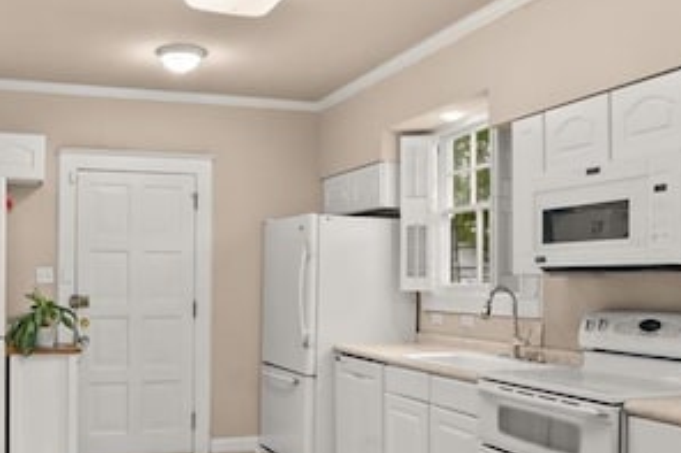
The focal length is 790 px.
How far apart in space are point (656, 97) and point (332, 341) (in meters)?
2.50

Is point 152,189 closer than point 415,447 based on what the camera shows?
No

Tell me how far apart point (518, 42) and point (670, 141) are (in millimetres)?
1124

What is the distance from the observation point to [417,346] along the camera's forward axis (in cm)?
505

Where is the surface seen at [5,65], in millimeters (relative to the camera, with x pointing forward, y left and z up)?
(4953, 2157, 1036)

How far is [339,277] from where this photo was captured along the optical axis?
505cm

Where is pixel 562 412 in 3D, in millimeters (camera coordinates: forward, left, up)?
(2938, -792, -682)

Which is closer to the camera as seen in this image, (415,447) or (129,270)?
(415,447)

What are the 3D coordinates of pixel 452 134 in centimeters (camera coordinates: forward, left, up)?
(509, -66, 55)

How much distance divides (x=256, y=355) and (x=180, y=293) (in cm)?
76

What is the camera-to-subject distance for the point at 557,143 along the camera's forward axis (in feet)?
11.9

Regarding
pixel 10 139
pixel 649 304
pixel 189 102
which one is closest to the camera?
pixel 649 304

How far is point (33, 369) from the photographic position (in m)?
4.52

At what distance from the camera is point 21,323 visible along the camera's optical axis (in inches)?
179

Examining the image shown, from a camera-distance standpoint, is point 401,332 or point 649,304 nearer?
point 649,304

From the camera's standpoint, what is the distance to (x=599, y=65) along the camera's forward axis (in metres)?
3.50

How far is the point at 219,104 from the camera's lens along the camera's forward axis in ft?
19.5

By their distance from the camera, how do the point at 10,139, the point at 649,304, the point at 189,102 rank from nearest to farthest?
the point at 649,304
the point at 10,139
the point at 189,102

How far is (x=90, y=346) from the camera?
5.37 metres

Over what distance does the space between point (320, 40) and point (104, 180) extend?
1922mm

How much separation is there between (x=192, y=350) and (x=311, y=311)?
3.98ft

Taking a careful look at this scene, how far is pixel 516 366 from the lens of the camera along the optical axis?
3857 millimetres

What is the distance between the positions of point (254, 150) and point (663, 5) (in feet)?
11.0
